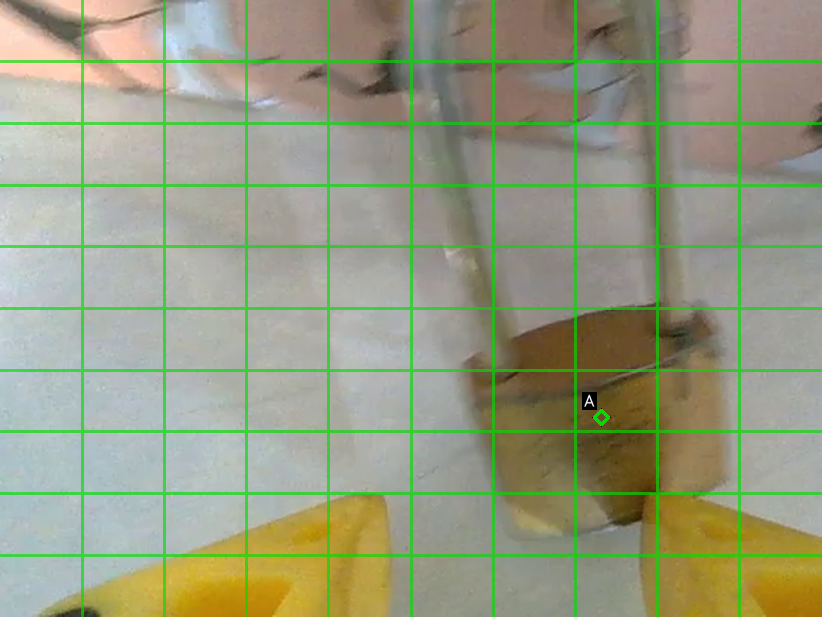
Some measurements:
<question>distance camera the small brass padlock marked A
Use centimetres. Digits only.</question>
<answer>8.1</answer>
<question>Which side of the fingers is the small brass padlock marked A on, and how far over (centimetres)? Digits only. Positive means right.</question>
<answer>1.0</answer>
